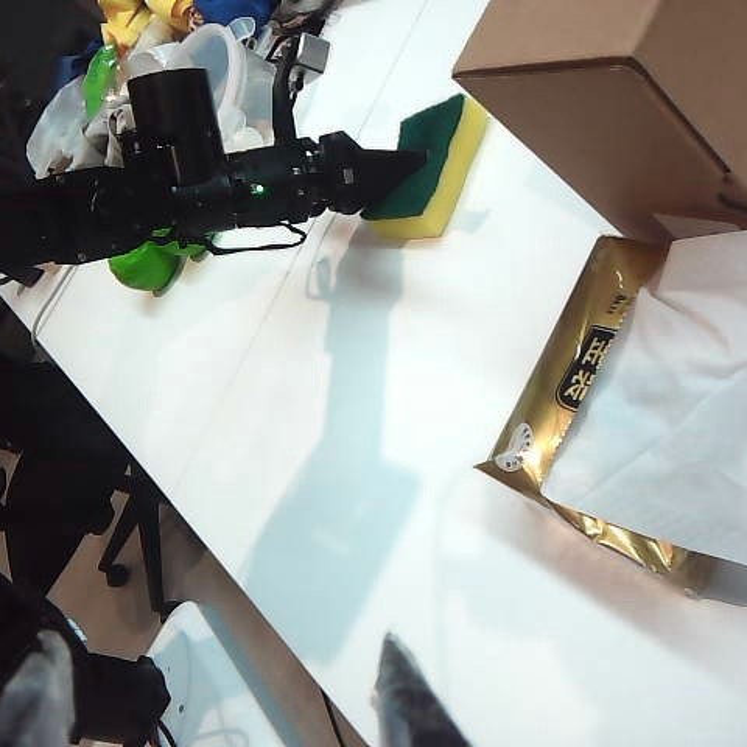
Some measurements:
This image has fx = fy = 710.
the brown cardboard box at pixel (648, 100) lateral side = right
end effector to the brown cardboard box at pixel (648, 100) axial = 18 centimeters
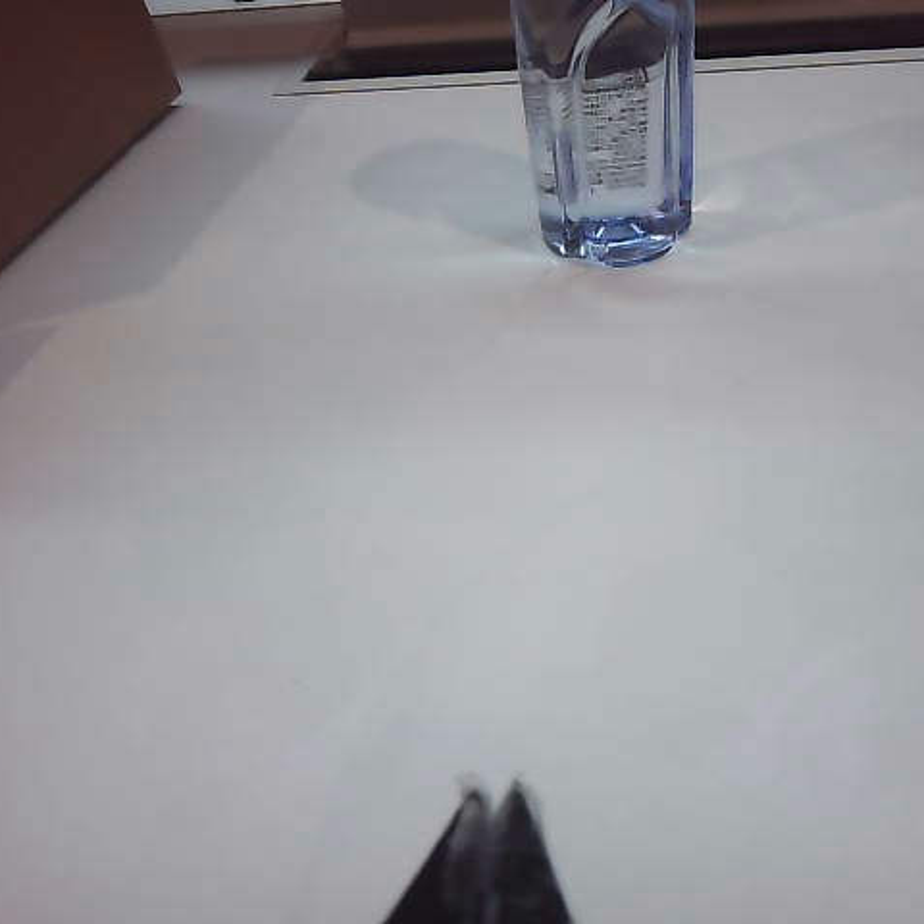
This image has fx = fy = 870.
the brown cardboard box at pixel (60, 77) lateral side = left
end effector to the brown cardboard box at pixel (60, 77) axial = 37 centimeters
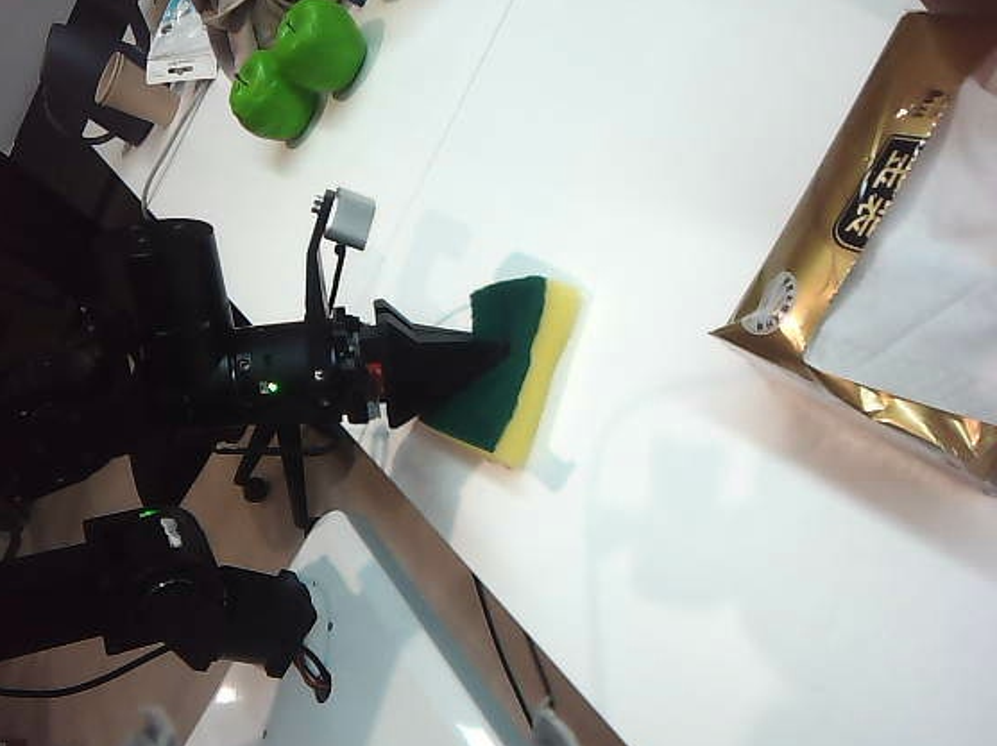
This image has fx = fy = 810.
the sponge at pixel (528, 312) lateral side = right
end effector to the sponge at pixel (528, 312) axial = 37 centimeters
